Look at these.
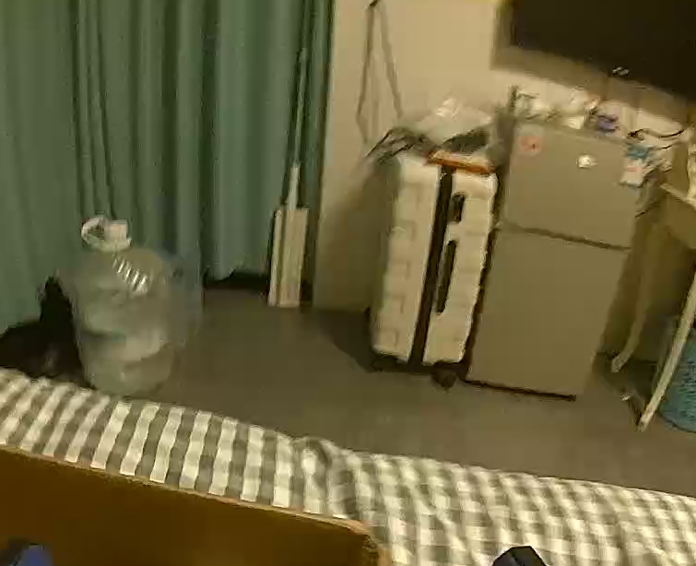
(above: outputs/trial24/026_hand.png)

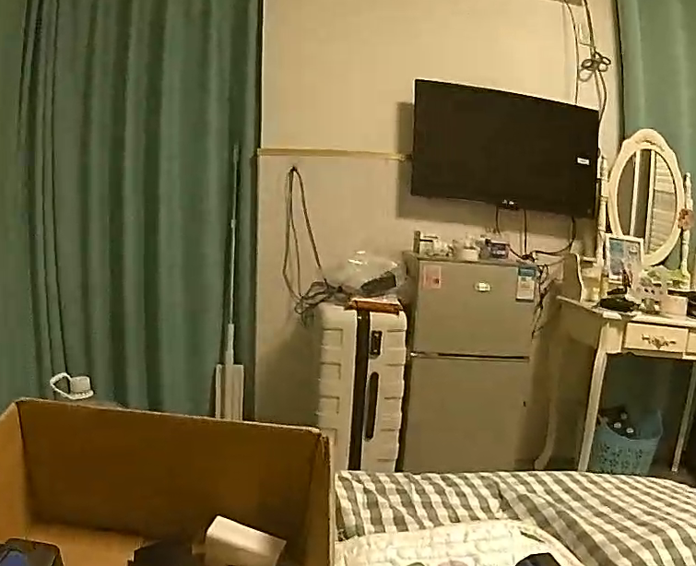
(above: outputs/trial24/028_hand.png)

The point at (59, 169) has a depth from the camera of 2.09 meters.
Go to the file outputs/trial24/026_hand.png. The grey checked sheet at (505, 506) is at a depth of 0.33 meters.
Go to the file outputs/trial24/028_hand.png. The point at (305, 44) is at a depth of 2.10 meters.
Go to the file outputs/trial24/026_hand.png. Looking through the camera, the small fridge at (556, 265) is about 1.56 meters away.
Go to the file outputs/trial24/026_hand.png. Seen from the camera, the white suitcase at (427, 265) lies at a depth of 1.56 meters.
